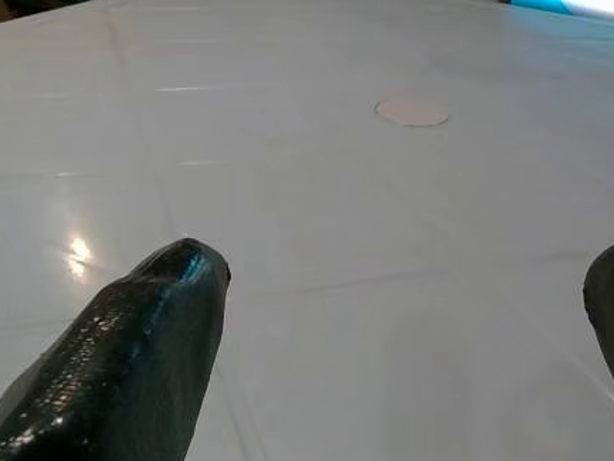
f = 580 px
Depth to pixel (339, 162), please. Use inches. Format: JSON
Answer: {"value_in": 12.6}
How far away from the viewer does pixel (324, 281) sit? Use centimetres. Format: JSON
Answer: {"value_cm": 23.3}
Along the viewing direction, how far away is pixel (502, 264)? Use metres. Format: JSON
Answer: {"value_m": 0.240}
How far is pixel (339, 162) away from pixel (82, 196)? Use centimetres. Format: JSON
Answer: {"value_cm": 13.2}
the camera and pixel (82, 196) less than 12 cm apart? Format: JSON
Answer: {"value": false}
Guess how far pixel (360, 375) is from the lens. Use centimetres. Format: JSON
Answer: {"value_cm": 19.1}
